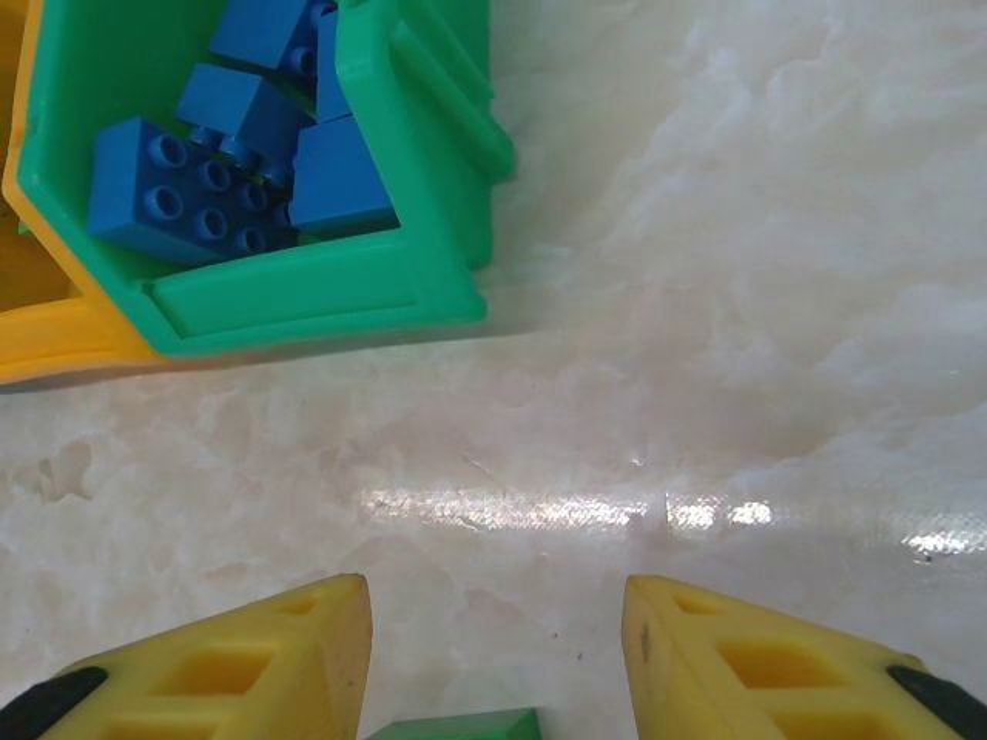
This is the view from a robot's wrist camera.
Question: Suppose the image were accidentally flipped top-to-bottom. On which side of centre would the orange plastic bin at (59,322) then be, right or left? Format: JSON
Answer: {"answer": "left"}

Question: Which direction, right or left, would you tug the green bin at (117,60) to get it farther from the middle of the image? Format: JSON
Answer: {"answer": "left"}

